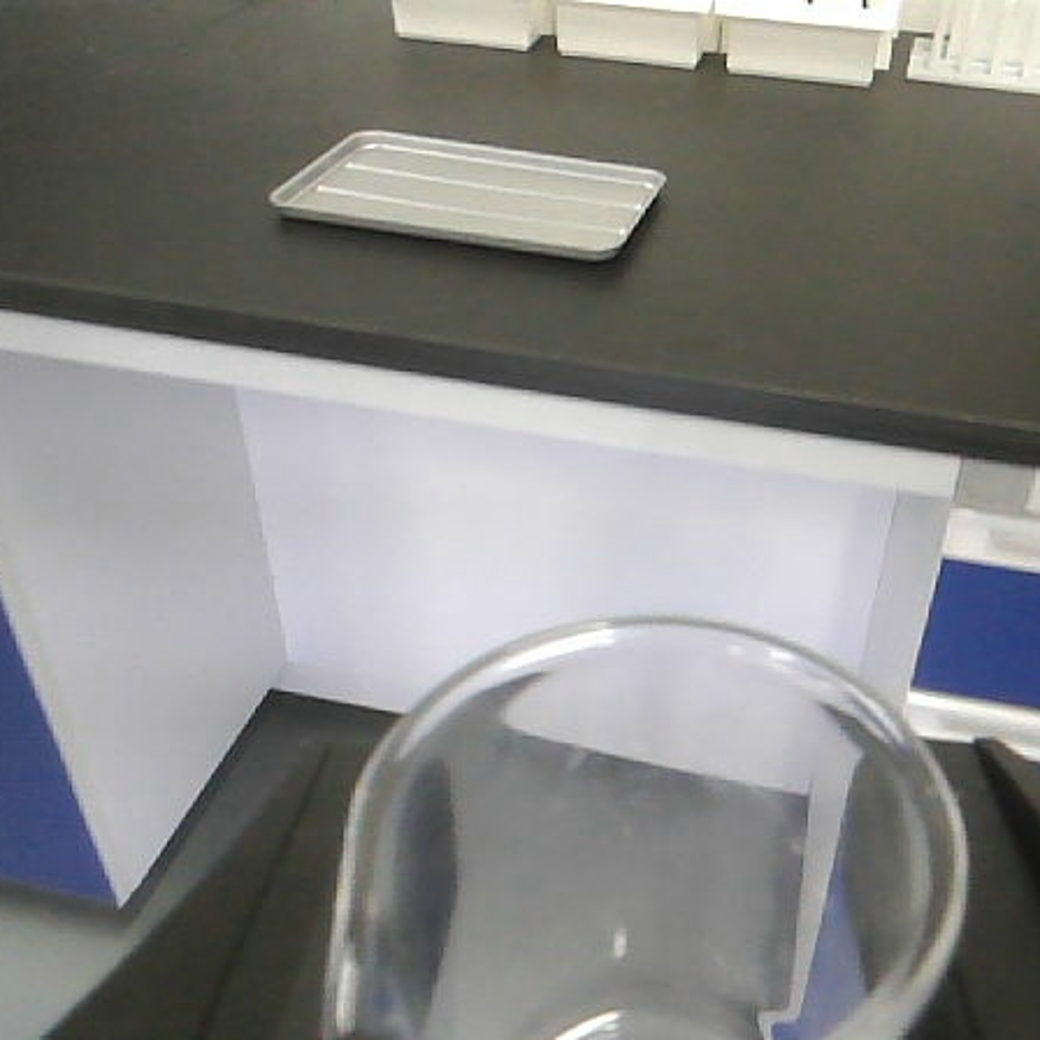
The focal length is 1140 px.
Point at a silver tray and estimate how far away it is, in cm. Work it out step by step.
Location: (391, 184)
Opposite edges: (305, 169), (640, 217)
Span in pixels = √((640 − 305)² + (217 − 169)²) = 338 px
True span ≈ 24.0 cm
Depth = focal length × true span ÷ span in pixels = 1140 × 24.0 ÷ 338 = 80.9 cm
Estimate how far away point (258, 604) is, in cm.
129.0
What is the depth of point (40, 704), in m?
0.954
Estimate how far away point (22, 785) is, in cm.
103.1
